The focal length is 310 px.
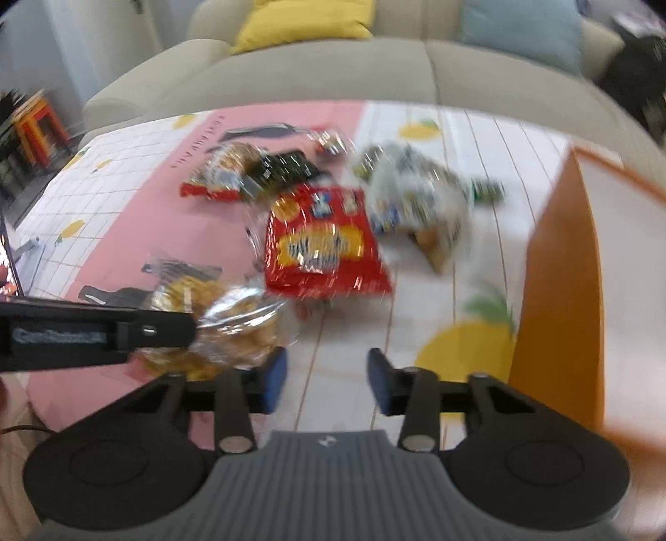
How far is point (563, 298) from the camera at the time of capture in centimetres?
13.8

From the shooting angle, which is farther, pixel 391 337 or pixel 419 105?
pixel 419 105

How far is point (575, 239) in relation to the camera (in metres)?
0.139

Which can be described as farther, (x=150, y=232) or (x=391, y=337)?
(x=150, y=232)

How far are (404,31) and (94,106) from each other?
1061 mm

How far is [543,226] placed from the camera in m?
0.213

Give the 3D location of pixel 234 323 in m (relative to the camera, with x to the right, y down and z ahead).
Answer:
(-0.050, 0.022, 0.161)

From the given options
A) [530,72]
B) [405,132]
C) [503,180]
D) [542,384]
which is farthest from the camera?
[530,72]

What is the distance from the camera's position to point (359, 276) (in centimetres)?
21.2

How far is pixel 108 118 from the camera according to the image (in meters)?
0.669

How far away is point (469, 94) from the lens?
1.575ft

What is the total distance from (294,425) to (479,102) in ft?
1.917

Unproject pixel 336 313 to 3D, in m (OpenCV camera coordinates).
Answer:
(0.006, 0.025, 0.240)

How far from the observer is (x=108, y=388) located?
0.215 m

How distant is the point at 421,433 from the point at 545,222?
23.2 centimetres

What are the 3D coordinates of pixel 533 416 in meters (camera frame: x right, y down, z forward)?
(0.049, 0.032, 0.058)

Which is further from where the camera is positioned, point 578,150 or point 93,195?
point 93,195

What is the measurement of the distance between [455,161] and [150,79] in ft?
3.049

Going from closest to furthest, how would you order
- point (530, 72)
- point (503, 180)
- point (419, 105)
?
point (503, 180), point (419, 105), point (530, 72)

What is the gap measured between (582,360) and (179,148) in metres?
0.550

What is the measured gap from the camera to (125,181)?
407mm

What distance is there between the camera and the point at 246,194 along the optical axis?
1.035 feet

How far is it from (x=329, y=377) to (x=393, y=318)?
66mm
